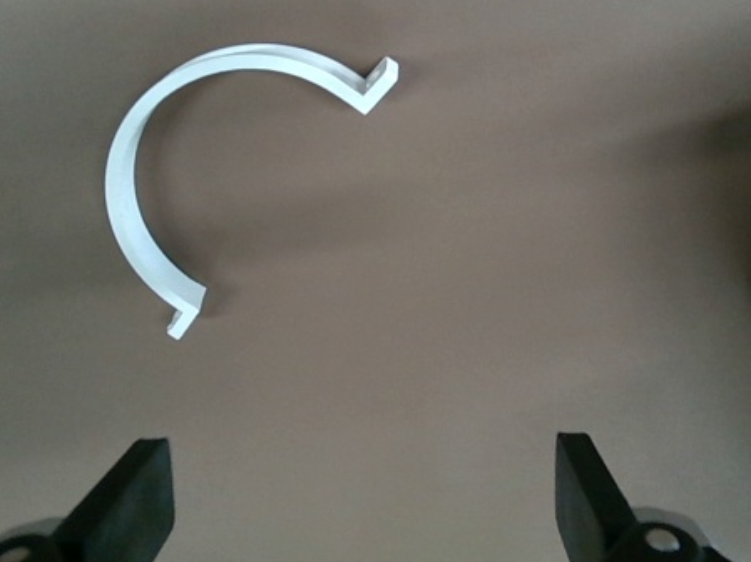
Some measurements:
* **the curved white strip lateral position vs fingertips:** 0.032 m to the left
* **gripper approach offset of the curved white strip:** 0.168 m
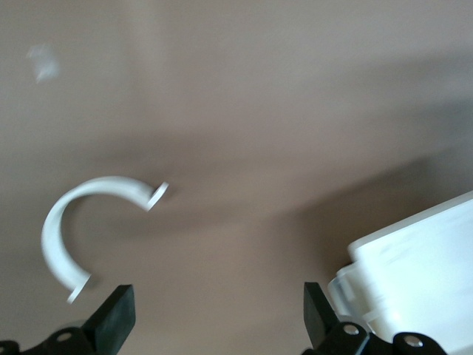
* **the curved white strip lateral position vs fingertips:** 0.127 m to the left
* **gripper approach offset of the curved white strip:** 0.196 m
